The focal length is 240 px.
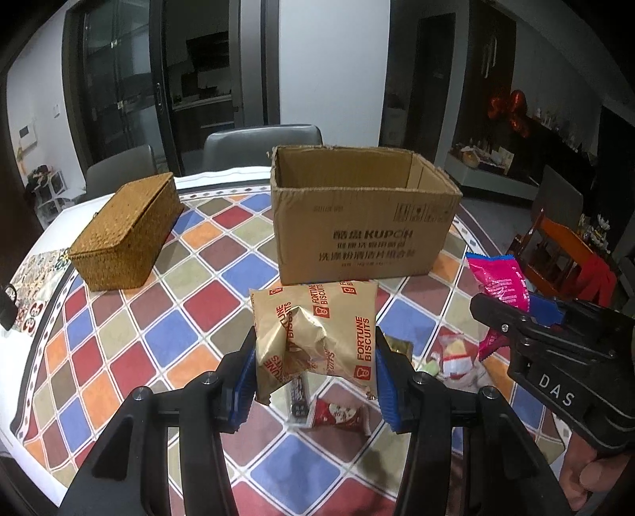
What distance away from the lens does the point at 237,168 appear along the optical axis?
0.641m

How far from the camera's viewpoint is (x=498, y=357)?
0.251 metres

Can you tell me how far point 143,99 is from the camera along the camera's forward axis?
1883 mm

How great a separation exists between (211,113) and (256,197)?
120.26 inches

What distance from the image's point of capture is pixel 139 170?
0.666 metres

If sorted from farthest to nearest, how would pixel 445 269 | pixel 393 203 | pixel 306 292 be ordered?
1. pixel 445 269
2. pixel 393 203
3. pixel 306 292

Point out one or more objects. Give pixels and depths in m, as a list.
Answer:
- gold pack [314, 337]: 0.092 m
- red pack [337, 415]: 0.203 m
- worktop [131, 318]: 0.286 m
- box [357, 222]: 0.267 m

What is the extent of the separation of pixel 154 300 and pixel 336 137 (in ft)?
4.321

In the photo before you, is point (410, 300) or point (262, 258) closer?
point (410, 300)

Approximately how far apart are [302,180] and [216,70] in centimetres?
354.8

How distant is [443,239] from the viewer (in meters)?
0.300

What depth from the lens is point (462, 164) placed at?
1826 millimetres

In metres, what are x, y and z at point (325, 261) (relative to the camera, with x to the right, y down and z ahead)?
(0.014, -0.011, 0.308)

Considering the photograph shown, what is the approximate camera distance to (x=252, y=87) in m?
1.120

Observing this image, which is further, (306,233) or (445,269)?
(445,269)

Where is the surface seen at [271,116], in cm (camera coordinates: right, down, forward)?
(-23.7, -84.9, 115.0)

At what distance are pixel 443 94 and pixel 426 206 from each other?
2788 mm

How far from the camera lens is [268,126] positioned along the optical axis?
0.645 m
